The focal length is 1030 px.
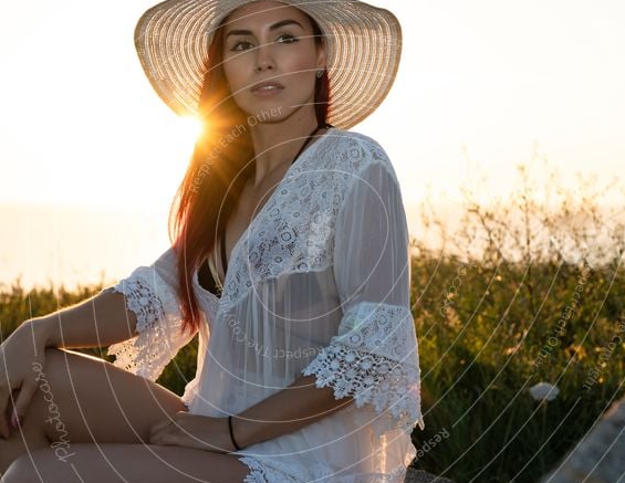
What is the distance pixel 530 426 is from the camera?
3029 millimetres

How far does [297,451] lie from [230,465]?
0.14 meters

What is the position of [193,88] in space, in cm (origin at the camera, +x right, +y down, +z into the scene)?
(-31, -39, 266)

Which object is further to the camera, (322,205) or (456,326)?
(456,326)

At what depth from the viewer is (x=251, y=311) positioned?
7.33 ft

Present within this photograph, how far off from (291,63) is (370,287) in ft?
1.82

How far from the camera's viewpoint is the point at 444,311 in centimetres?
376

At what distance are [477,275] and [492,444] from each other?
1167mm

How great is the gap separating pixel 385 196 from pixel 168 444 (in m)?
0.67

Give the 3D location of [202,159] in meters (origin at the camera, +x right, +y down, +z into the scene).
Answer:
(-0.27, -0.20, 2.52)

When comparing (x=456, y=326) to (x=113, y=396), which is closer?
(x=113, y=396)

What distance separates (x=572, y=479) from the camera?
9.39ft

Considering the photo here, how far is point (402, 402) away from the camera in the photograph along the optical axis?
6.67 feet

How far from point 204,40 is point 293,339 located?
82 centimetres

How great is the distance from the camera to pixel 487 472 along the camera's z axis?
2925 millimetres

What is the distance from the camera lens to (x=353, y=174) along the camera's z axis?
6.94ft

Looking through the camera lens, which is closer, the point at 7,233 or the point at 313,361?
the point at 313,361

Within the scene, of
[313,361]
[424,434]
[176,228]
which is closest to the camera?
[313,361]

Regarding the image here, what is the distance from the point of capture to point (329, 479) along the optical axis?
79.8 inches

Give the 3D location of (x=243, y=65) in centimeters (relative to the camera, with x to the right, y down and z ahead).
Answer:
(-15, -40, 234)

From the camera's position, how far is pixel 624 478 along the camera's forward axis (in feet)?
9.27

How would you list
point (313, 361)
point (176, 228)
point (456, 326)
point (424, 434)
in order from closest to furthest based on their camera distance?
point (313, 361), point (176, 228), point (424, 434), point (456, 326)

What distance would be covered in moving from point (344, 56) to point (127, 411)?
1.00 meters
